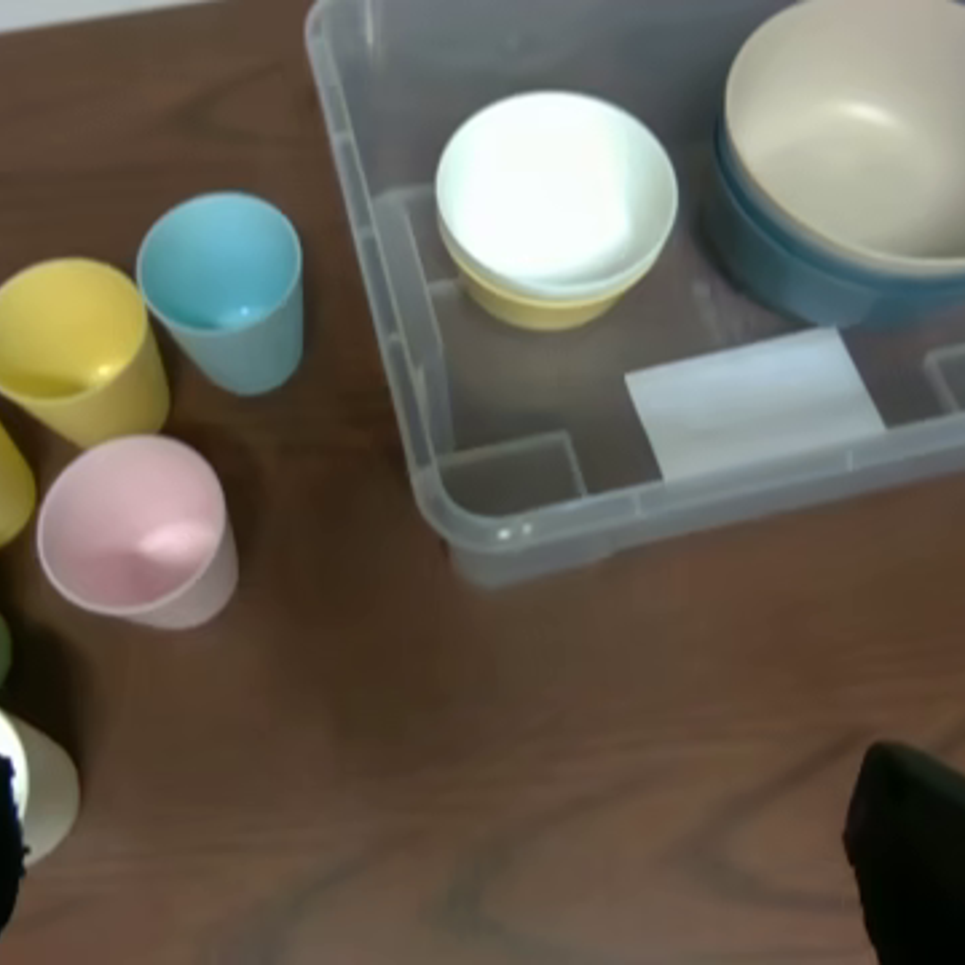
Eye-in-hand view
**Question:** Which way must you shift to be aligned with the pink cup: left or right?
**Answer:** left

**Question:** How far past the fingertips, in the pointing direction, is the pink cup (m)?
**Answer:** 0.292

